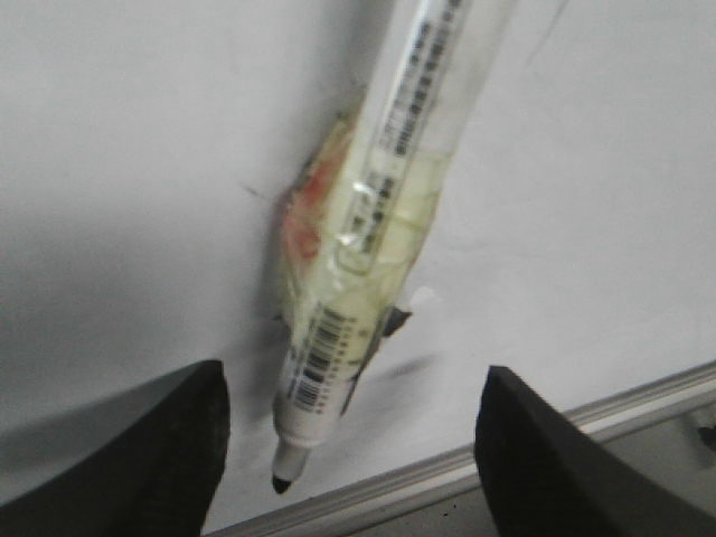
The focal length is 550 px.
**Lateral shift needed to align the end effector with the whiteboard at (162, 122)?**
From here, 3.1 cm to the left.

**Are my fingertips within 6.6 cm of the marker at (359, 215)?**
Yes

